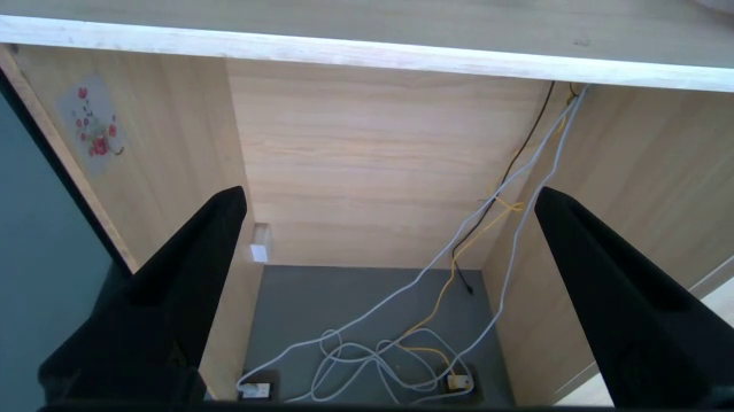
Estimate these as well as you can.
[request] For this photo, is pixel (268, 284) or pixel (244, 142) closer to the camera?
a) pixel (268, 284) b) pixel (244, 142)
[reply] b
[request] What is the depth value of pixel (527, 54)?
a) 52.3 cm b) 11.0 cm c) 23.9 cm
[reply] c
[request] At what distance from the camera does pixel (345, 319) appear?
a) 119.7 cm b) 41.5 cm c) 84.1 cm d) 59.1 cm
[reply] a
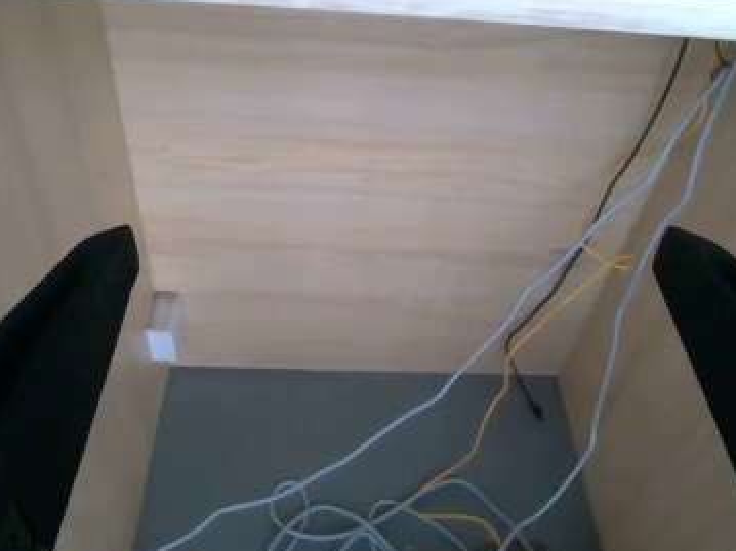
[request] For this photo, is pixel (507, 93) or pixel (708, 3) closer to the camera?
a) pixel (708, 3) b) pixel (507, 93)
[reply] a
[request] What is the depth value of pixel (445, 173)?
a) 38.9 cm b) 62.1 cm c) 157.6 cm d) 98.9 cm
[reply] d
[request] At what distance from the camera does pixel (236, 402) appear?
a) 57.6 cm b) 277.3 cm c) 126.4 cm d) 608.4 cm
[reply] c
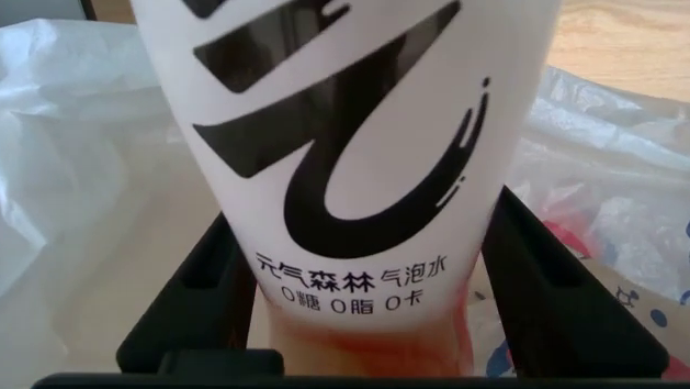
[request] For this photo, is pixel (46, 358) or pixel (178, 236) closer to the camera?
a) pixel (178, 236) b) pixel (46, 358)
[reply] b
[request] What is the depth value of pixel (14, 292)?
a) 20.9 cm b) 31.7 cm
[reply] a
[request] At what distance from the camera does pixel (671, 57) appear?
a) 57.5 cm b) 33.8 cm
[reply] b
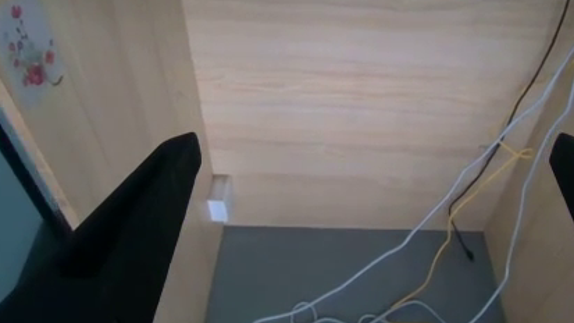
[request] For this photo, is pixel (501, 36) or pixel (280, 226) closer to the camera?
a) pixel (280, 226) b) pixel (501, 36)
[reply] b
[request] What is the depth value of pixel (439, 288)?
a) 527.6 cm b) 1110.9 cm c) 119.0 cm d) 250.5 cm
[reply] c
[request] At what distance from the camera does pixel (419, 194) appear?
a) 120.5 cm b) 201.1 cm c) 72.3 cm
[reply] a
